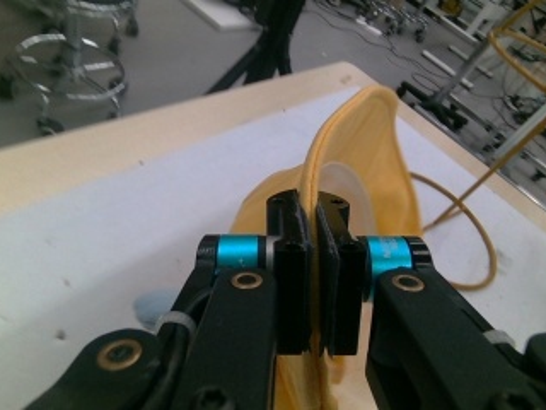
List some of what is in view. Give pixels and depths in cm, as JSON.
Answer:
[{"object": "yellow brim", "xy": [350, 139], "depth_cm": 19.1}]

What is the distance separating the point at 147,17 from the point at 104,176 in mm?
1776

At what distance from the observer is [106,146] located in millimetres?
331

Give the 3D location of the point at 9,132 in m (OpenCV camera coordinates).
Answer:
(-0.754, -0.207, 1.039)

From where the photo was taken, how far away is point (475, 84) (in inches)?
119.78

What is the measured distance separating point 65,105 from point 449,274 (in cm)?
122.9

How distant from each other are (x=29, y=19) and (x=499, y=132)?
249.0 cm

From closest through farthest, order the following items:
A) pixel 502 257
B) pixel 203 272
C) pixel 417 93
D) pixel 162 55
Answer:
pixel 203 272 < pixel 502 257 < pixel 162 55 < pixel 417 93

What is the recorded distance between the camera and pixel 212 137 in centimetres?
36.4

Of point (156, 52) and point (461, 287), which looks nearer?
point (461, 287)

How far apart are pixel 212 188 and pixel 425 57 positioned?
327.6 centimetres

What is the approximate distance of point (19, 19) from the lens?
1394 mm

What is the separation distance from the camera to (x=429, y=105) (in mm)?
2168

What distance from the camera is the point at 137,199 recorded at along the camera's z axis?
0.283m

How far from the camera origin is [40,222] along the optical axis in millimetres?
241

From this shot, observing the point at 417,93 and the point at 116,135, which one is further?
the point at 417,93

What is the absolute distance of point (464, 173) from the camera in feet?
1.721

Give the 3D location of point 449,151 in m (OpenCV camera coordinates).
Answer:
(0.281, -0.086, 0.593)
